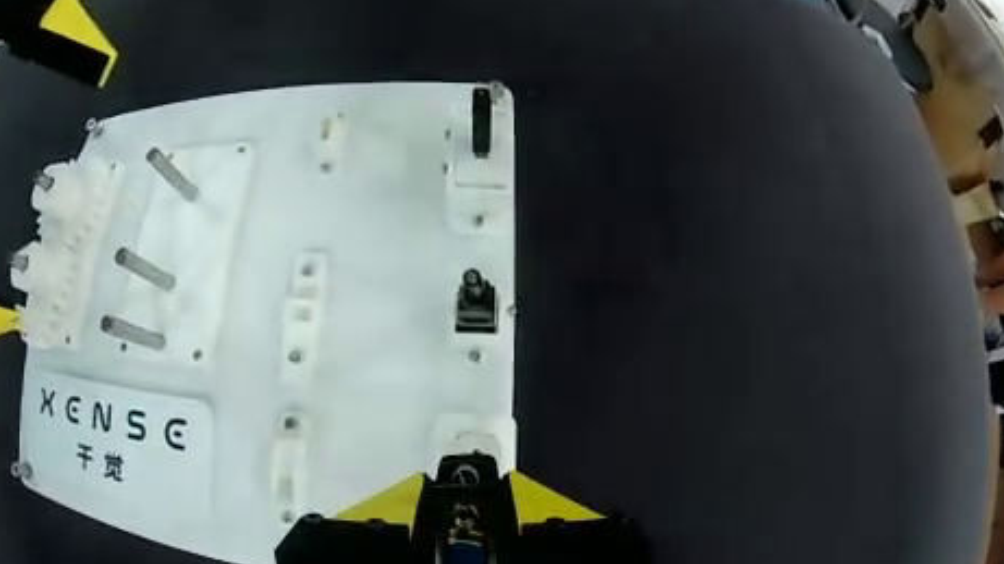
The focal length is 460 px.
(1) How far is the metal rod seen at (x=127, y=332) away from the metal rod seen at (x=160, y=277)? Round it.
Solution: Around 0.03 meters, point to point.
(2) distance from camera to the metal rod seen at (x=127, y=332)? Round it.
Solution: It's 0.15 meters away.
